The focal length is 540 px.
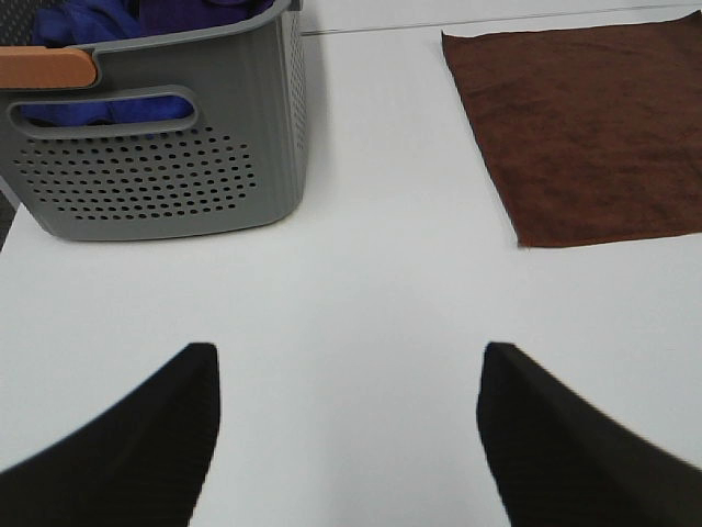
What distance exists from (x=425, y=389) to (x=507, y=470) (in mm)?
287

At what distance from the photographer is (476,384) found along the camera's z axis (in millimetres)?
384

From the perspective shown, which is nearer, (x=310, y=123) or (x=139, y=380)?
(x=139, y=380)

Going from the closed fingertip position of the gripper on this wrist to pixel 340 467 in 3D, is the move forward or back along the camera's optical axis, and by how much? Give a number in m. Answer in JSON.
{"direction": "forward", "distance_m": 0.231}

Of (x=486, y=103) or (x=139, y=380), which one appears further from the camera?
(x=486, y=103)

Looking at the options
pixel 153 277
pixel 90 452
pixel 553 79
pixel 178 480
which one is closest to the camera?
pixel 90 452

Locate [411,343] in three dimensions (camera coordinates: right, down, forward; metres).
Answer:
(0.047, 0.078, 0.407)

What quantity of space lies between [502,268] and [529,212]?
70mm

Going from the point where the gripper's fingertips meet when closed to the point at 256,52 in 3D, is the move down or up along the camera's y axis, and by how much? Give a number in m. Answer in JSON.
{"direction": "up", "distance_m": 0.153}

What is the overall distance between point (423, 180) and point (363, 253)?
0.351ft

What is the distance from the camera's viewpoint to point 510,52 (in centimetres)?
66.7

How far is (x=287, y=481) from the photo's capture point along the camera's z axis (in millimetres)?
347

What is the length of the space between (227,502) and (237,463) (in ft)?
0.076

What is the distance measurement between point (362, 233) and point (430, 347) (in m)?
0.125

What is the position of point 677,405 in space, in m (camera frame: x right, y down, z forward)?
(0.222, 0.113, 0.370)

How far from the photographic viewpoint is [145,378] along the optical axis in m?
0.397

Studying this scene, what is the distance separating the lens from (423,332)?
41.3 cm

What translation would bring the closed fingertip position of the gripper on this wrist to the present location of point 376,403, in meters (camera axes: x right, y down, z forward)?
(0.019, 0.082, 0.257)

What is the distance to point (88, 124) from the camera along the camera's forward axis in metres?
0.389

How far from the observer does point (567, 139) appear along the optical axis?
0.549m

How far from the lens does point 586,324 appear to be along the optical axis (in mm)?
413

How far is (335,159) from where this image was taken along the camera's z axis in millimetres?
549

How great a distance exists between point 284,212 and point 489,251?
183 mm

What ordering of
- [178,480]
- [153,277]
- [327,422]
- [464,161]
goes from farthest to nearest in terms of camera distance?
[464,161] → [153,277] → [327,422] → [178,480]

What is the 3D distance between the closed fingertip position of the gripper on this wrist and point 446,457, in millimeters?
265

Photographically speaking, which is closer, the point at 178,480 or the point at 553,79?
the point at 178,480

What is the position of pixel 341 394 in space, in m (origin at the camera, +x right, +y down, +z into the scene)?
(-0.005, 0.110, 0.383)
